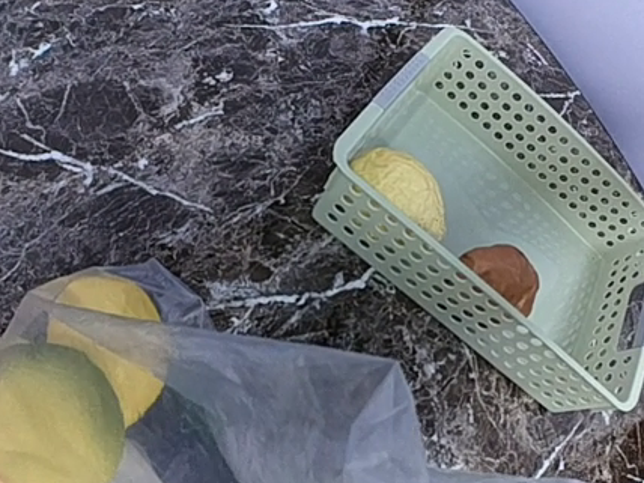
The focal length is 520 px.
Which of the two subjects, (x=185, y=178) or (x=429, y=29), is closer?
(x=185, y=178)

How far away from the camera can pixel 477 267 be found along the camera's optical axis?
358 mm

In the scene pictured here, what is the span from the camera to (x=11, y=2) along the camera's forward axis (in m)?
0.368

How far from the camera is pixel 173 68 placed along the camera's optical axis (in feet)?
1.308

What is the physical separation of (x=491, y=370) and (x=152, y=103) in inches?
13.52

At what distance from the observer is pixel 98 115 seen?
360mm

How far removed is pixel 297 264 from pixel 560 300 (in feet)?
0.838

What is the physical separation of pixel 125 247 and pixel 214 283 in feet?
0.215

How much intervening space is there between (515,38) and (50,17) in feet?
1.747

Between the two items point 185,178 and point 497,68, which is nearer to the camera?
point 185,178

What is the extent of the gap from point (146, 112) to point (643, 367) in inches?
17.19

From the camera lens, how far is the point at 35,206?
318 mm

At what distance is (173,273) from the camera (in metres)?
0.337

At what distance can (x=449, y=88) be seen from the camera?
1.519 feet

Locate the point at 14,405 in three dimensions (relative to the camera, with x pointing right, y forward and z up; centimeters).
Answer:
(-13.8, 19.4, -7.2)

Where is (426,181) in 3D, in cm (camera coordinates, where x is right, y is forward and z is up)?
(7.2, 35.1, 4.2)

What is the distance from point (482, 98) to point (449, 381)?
255 millimetres

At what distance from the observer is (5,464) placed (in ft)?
0.618

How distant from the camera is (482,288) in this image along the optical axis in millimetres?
318

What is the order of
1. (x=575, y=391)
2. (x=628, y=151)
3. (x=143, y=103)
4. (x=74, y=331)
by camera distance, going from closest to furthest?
(x=74, y=331) < (x=575, y=391) < (x=143, y=103) < (x=628, y=151)

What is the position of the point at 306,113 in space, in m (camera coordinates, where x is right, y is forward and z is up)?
(-0.014, 0.427, 0.108)

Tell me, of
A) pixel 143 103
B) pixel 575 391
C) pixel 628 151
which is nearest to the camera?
pixel 575 391

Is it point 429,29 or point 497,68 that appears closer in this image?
point 497,68
